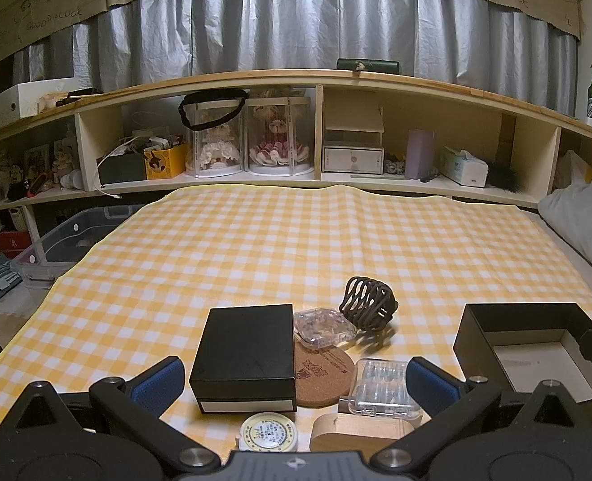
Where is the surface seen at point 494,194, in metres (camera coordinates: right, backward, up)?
(0.555, -0.820, 0.143)

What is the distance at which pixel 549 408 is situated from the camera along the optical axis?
0.068 m

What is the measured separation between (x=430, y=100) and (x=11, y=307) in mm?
1456

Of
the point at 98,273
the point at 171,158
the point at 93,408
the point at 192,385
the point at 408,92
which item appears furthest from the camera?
the point at 171,158

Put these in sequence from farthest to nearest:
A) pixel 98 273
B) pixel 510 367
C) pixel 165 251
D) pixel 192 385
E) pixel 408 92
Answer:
pixel 408 92 → pixel 165 251 → pixel 98 273 → pixel 510 367 → pixel 192 385

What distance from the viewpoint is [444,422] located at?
0.220 ft

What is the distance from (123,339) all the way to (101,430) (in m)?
0.332

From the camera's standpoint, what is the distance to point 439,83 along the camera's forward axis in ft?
2.290

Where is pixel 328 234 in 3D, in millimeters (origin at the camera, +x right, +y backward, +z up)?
(60, -628, 12)

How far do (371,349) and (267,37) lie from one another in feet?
3.199

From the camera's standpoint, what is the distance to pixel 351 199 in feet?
2.445

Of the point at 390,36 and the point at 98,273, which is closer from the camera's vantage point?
the point at 98,273

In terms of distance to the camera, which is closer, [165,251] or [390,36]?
[165,251]

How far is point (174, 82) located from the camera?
0.733 metres

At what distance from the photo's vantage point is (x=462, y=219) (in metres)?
0.700

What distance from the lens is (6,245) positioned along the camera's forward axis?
97.2 cm

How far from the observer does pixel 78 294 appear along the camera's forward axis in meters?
0.426

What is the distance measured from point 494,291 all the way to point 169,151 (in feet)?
2.792

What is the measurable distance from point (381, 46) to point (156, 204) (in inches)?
32.57

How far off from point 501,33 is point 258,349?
1266 millimetres

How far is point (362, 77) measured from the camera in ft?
2.335

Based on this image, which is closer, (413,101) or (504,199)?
(504,199)

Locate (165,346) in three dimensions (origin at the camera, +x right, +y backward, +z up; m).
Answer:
(-0.157, -0.364, -0.123)
